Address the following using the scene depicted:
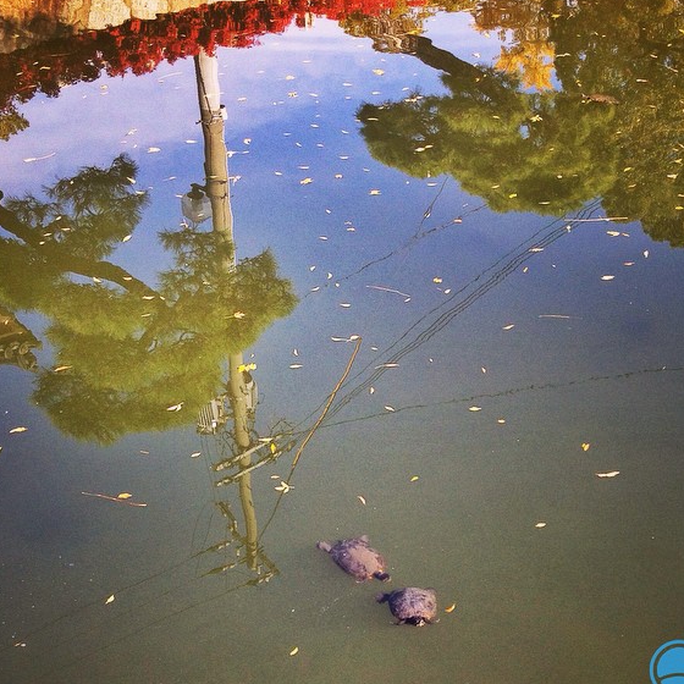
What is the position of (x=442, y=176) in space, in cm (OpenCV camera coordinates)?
(86, -141, 708)

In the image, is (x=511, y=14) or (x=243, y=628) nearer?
(x=243, y=628)

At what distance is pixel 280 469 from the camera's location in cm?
407

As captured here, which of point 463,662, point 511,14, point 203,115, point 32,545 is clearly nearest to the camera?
point 463,662

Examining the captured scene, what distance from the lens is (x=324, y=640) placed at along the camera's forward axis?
321 centimetres

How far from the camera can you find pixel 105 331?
5213 millimetres

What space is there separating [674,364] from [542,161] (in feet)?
9.86

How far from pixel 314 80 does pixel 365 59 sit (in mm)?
896

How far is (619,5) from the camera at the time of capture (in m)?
10.9

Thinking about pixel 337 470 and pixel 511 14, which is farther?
pixel 511 14

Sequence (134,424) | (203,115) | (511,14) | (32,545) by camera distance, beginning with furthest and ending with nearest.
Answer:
(511,14), (203,115), (134,424), (32,545)

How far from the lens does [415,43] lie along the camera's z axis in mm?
10212

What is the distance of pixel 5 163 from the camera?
24.3 ft

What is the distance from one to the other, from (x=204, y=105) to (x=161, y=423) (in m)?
4.56

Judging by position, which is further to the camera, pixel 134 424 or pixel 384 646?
pixel 134 424

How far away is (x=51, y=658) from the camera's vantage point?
3164 mm

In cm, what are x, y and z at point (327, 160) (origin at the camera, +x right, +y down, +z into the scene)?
(-13, -162, 741)

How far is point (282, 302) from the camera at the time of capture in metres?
5.39

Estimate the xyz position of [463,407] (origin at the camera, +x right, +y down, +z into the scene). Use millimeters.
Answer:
(644, 347, 4389)

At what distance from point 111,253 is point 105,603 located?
126 inches

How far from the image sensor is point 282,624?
3282 mm

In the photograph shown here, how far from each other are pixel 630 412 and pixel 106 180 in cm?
477

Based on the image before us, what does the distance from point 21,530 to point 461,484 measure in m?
2.05
